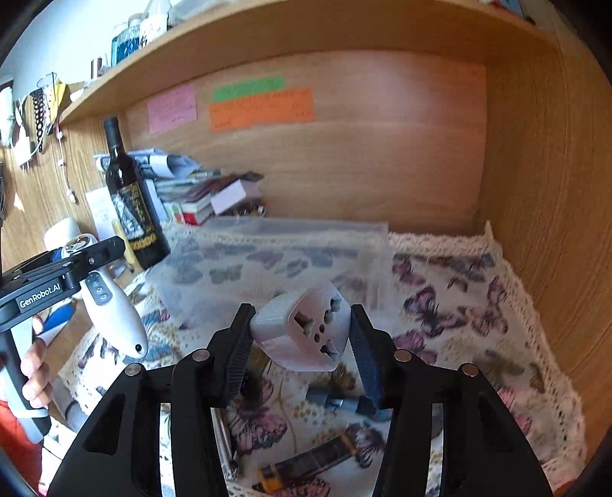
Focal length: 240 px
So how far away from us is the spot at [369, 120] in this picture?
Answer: 339 millimeters
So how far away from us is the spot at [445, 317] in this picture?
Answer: 236 millimeters
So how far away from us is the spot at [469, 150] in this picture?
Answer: 308 millimeters
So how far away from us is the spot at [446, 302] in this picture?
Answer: 254 millimeters
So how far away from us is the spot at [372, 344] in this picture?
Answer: 84 millimeters
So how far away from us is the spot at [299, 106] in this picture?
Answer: 351 millimeters
